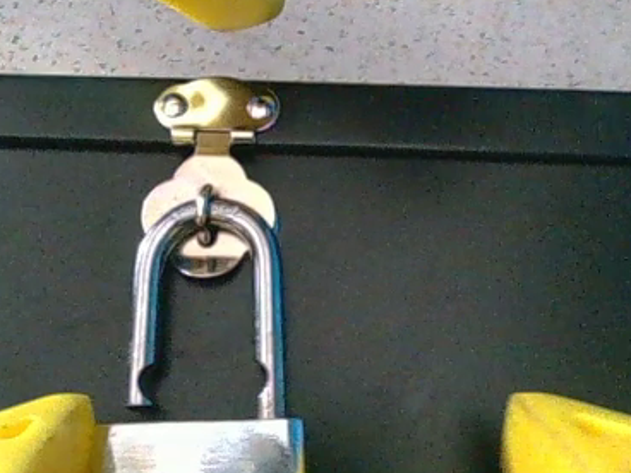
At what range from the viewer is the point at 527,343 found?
0.111 metres

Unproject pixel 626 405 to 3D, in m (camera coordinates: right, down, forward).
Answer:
(0.048, 0.026, 0.108)

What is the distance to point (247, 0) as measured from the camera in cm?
10.1

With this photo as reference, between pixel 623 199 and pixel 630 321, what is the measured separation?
2.2cm

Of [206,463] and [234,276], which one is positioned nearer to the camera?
[206,463]

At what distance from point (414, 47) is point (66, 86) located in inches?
10.11

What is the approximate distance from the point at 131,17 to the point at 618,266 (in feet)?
1.009

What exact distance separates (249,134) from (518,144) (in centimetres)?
4.9

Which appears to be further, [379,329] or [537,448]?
[379,329]

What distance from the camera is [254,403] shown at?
10.6cm

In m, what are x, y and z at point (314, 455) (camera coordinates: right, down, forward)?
(0.000, 0.033, 0.104)

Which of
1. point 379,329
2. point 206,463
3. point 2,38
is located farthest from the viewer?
point 2,38

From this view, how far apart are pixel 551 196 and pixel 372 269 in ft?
0.115

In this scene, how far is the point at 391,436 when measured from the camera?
10.5 centimetres

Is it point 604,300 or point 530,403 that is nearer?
point 530,403

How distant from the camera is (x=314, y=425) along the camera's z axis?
0.105 m

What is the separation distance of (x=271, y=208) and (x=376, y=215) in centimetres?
1.8

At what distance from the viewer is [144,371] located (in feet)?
0.347

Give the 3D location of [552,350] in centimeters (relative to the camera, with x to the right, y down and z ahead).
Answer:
(3.8, 1.8, 11.0)

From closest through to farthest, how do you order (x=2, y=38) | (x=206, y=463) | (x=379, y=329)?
(x=206, y=463) → (x=379, y=329) → (x=2, y=38)

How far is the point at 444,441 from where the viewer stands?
105mm

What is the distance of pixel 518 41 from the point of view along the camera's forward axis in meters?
0.352

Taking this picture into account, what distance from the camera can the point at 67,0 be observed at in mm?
357
